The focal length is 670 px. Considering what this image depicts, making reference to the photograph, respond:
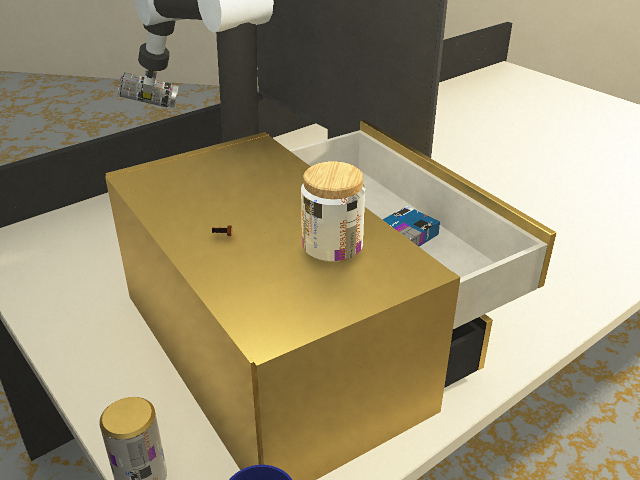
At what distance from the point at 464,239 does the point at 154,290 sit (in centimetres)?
50.1

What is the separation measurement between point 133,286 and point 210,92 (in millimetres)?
2822

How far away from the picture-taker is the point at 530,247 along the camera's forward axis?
948mm

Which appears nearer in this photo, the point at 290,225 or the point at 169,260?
the point at 169,260

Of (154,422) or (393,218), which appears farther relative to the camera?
(393,218)

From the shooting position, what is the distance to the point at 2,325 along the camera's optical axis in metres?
1.479

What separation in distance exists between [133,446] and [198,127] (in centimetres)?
93.8

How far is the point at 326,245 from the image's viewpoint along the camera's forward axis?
2.755 ft

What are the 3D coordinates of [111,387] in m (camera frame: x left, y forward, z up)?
(0.315, 1.009, -0.223)

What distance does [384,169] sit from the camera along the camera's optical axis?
1.234 metres

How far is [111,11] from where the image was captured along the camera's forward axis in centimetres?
373.6

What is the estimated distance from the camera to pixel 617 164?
161.3cm

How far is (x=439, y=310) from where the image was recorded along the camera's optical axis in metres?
0.843

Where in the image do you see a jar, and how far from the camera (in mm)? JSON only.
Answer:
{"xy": [332, 211], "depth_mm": 811}

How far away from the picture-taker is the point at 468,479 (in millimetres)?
1655

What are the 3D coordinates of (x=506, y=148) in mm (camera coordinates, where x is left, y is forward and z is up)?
(-471, 1685, 231)

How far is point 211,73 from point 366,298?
327.6 centimetres
